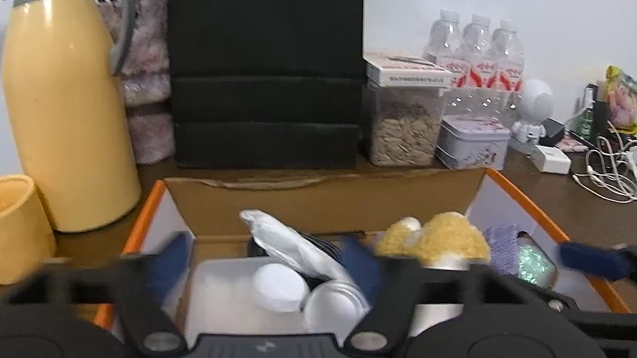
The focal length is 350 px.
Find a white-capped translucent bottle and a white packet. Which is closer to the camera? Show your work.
White-capped translucent bottle: pixel (278, 287), depth ~ 18.5 cm
White packet: pixel (289, 240), depth ~ 20.7 cm
Compare the depths: 18.5 < 20.7
Closer: white-capped translucent bottle
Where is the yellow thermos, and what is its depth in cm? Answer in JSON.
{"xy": [67, 107], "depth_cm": 30.2}
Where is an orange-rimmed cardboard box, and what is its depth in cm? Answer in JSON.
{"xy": [516, 193], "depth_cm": 26.5}
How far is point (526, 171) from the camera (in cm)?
44.7
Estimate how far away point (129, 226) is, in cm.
36.1
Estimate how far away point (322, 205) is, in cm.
32.2
